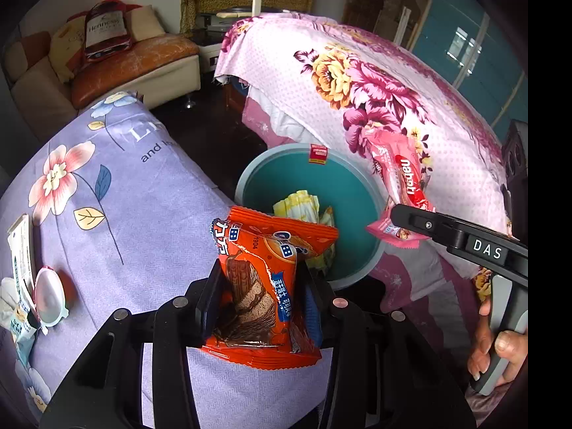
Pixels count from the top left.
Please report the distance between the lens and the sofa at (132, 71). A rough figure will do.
The distance between the camera and the sofa at (132, 71) comes out to 568 mm.
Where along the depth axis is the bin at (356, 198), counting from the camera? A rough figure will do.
The distance between the lens and the bin at (356, 198) is 337 mm.
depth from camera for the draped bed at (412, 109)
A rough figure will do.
The distance between the camera and the draped bed at (412, 109) comes out to 247 mm.
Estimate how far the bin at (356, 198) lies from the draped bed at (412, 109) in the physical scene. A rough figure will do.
The vector from the draped bed at (412, 109) to the bin at (356, 198) has a length of 208 mm.
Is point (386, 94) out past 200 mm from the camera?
yes
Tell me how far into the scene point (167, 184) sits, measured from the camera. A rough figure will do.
Point (167, 184) is at a depth of 204 mm.
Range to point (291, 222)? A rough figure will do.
The scene depth at point (291, 222) is 118 mm.
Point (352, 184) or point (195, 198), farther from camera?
Checking point (352, 184) against point (195, 198), the farther from the camera turns out to be point (352, 184).
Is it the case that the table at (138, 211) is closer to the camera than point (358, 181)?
yes
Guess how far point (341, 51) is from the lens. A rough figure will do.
As far as I can tell, point (341, 51) is 303 mm from the camera.
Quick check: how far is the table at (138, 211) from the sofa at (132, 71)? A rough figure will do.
The vector from the table at (138, 211) to the sofa at (132, 71) has a length of 820 mm.
